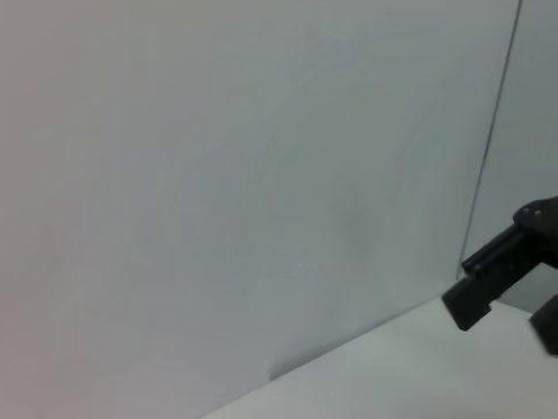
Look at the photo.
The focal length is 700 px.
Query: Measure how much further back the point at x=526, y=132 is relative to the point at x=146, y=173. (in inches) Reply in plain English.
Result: The depth gap between the point at x=146, y=173 and the farther point at x=526, y=132 is 15.6 inches.
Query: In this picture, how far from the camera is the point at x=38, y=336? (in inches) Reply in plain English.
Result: The camera's distance to the point at x=38, y=336 comes out to 16.4 inches.
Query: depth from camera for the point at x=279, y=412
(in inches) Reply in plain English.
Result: Along the camera's viewing axis, the point at x=279, y=412 is 22.8 inches out.
